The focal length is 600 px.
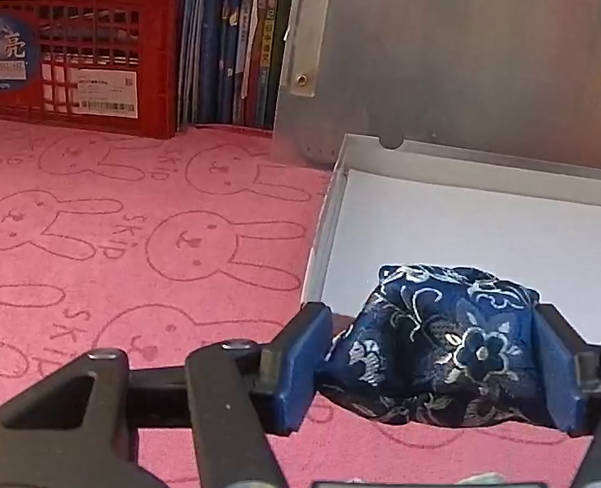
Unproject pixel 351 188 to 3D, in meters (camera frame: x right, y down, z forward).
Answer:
(0.039, -0.043, 0.466)

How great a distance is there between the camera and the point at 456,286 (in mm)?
144

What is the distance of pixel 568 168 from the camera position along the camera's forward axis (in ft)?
1.514

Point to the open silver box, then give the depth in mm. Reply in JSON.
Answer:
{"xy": [546, 251], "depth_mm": 409}

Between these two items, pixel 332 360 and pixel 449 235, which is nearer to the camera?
pixel 332 360

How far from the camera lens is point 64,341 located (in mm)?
312

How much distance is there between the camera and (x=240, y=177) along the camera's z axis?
1.565 feet

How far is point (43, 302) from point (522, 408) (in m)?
0.289

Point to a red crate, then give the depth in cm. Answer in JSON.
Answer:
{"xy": [19, 57], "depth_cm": 50.6}

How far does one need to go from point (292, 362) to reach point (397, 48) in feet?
1.348

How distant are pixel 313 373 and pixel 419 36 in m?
0.406

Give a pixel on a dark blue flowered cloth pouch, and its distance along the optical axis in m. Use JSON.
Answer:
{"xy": [441, 356], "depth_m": 0.133}

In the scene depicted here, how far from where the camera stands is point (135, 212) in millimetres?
423

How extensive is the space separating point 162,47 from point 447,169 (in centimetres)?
26.0

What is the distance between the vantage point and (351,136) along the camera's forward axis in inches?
18.80

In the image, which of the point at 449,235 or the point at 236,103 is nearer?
the point at 449,235

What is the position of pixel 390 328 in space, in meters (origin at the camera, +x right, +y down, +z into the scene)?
(0.020, 0.020, 0.138)

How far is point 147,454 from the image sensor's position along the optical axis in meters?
0.259

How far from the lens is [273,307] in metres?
0.351
